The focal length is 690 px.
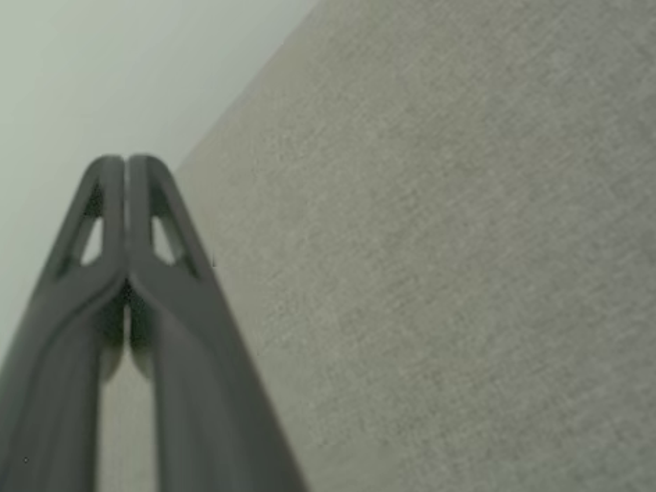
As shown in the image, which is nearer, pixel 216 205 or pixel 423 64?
pixel 423 64

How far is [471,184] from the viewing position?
0.259m

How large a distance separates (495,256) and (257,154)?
187mm

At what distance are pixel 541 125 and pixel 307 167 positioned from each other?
0.127m

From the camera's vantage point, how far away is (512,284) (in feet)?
0.767

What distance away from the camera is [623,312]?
20.7 centimetres

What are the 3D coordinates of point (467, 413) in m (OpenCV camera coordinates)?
(0.039, 0.048, 0.231)

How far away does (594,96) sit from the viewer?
0.771 ft

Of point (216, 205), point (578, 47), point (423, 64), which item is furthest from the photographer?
point (216, 205)

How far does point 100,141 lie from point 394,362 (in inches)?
20.58

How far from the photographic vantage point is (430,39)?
0.309 meters

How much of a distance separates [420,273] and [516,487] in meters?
0.075

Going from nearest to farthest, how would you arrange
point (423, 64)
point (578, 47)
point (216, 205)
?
point (578, 47), point (423, 64), point (216, 205)

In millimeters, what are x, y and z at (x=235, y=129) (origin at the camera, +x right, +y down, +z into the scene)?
(-57, -74, 442)

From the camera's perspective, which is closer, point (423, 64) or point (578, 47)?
point (578, 47)

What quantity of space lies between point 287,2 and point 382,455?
48.0 centimetres

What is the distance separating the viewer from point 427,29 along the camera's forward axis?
0.313 m

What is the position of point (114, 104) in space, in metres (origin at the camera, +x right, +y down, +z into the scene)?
(-0.212, -0.142, 0.670)

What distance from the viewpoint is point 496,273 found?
0.784 feet

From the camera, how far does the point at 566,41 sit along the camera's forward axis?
251mm

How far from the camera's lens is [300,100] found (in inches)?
15.12

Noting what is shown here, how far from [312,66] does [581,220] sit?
0.205 meters
